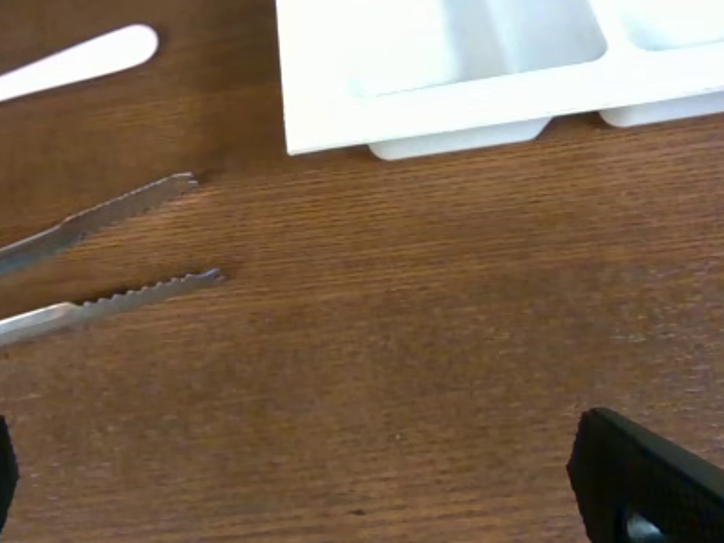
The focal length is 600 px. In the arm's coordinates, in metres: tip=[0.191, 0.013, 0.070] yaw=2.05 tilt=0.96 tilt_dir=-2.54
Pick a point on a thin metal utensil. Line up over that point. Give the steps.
Thin metal utensil: pixel (61, 315)
Going straight down, the gripper lands at: (340, 488)
Gap right in the picture ≈ -0.094 m
Gap up in the picture ≈ 0.055 m
Picture right, in the arm's axes = (cos(yaw), sin(yaw)) = (cos(2.05), sin(2.05)) = (-0.461, 0.887)
Picture up, in the arm's axes = (-sin(yaw), cos(yaw)) = (-0.887, -0.461)
Move = gap right * picture right + gap up * picture up = -0.094 * (-0.461, 0.887) + 0.055 * (-0.887, -0.461) = (-0.005, -0.109) m
New position = tip + move = (0.191, 0.013) + (-0.005, -0.109) = (0.186, -0.096) m
Length of the move = sqrt((-0.005)^2 + (-0.109)^2) = 0.109 m
Lined up before the move (within 0.02 m)? 0.109 >= 0.02, so no
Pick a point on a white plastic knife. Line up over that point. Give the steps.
White plastic knife: pixel (114, 52)
Going straight down, the gripper lands at: (340, 488)
Gap right in the picture ≈ -0.093 m
Gap up in the picture ≈ 0.173 m
Picture right, in the arm's axes = (cos(yaw), sin(yaw)) = (cos(2.05), sin(2.05)) = (-0.461, 0.887)
Picture up, in the arm's axes = (-sin(yaw), cos(yaw)) = (-0.887, -0.461)
Move = gap right * picture right + gap up * picture up = -0.093 * (-0.461, 0.887) + 0.173 * (-0.887, -0.461) = (-0.111, -0.162) m
New position = tip + move = (0.191, 0.013) + (-0.111, -0.162) = (0.080, -0.149) m
Length of the move = sqrt((-0.111)^2 + (-0.162)^2) = 0.196 m
Lined up before the move (within 0.02 m)? 0.196 >= 0.02, so no
